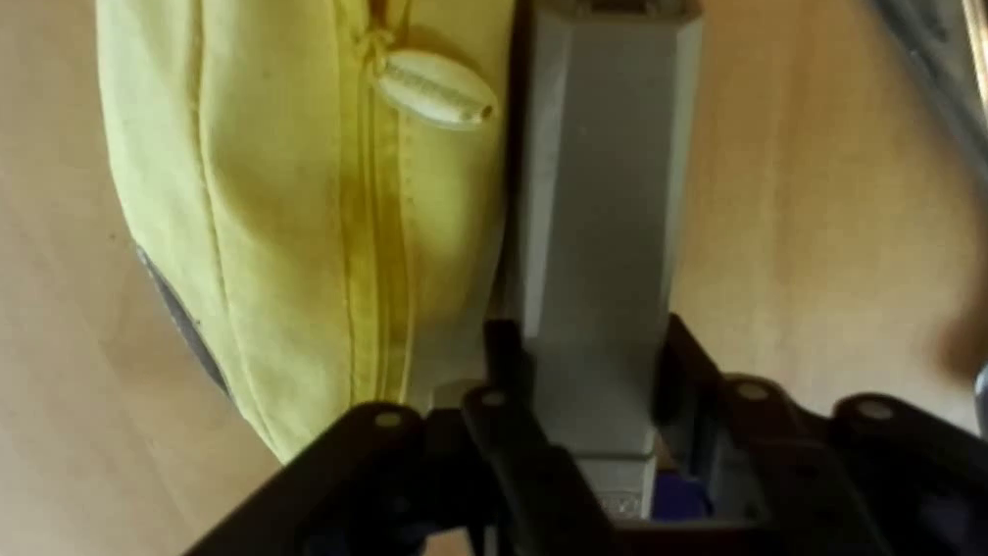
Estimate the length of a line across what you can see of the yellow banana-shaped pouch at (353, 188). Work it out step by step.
Real size ~ 8.5 cm
Opposite edges: (117, 188), (503, 188)
Size in the image = 503 - 117 = 386 px
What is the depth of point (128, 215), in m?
0.16
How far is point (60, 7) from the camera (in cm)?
17.0
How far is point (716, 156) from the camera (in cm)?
17.9
